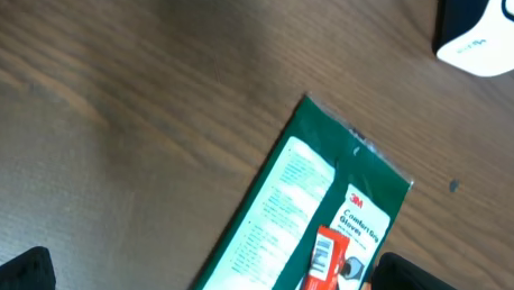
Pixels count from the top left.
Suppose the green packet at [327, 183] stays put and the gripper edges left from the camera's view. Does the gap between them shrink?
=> no
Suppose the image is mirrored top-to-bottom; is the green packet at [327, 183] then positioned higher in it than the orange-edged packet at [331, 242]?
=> no
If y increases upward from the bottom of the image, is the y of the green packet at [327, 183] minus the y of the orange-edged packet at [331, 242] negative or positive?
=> positive
